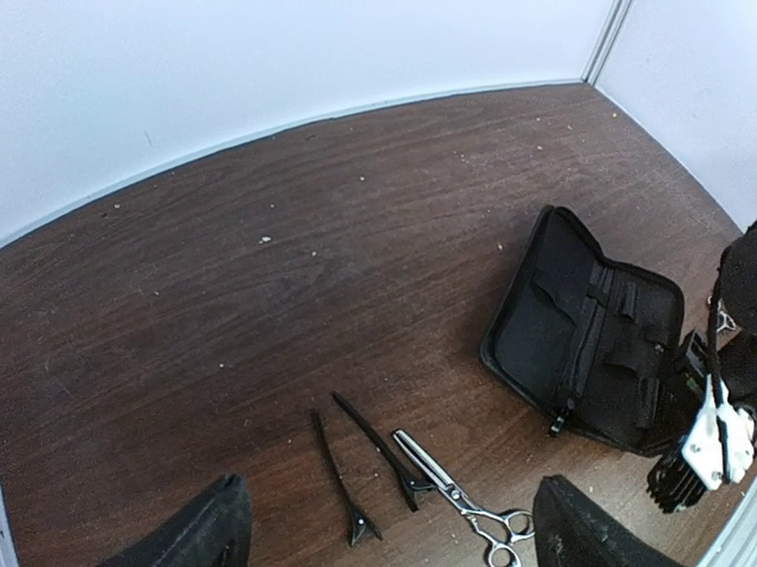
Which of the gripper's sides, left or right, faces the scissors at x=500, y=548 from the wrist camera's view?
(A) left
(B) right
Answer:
(B) right
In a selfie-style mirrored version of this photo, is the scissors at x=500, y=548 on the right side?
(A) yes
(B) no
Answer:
(B) no
